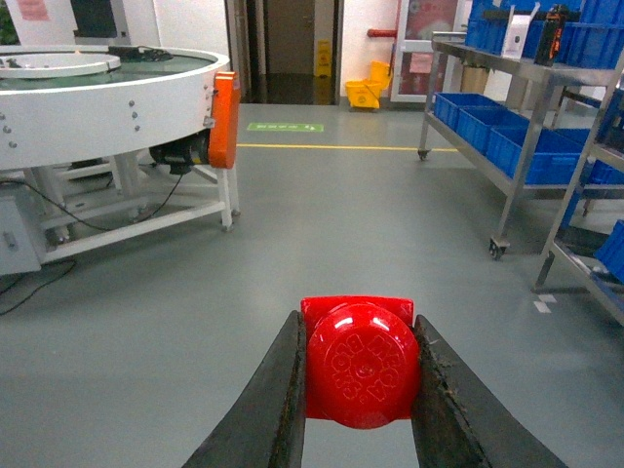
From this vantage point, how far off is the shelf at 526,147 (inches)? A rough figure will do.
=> Roughly 68 inches.
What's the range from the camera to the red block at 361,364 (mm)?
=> Roughly 83 millimetres.
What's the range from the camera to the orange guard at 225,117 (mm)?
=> Roughly 1798 millimetres.
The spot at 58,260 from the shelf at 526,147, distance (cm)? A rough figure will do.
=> Roughly 227 centimetres.
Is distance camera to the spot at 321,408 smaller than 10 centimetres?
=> Yes.
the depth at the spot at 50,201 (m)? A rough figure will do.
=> Roughly 1.94 metres.
